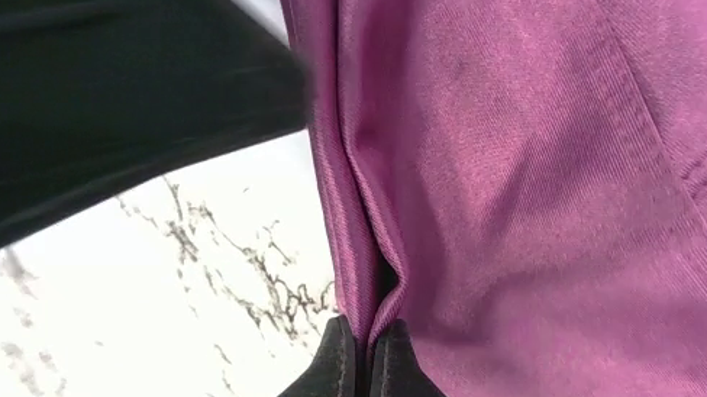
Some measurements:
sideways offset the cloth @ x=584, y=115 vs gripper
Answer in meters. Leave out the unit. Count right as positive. 0.047
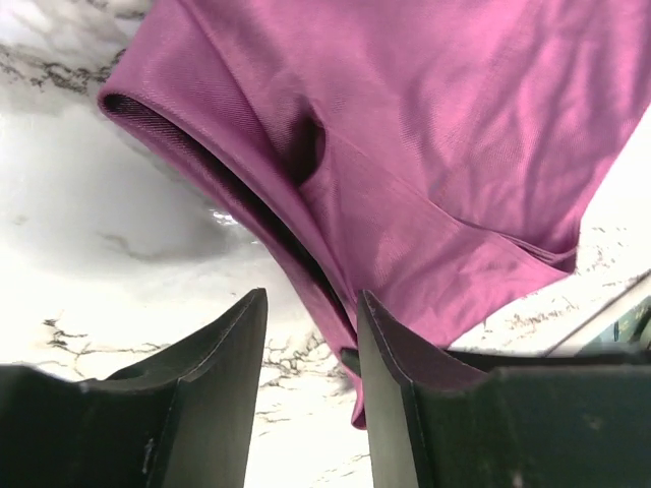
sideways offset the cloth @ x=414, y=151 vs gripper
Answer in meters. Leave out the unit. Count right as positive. 0.046
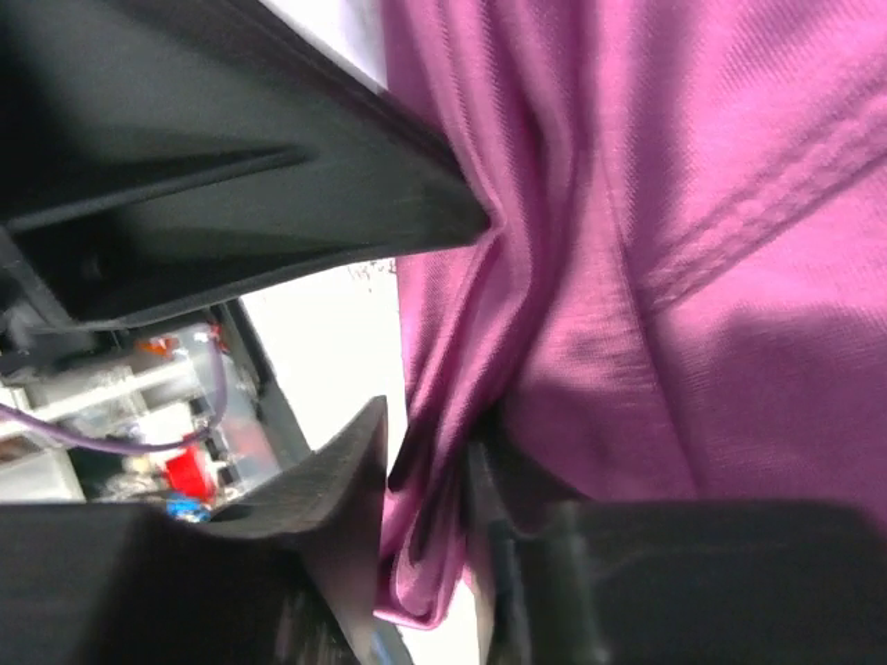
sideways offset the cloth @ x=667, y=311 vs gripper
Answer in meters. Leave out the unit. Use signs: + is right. 0.042
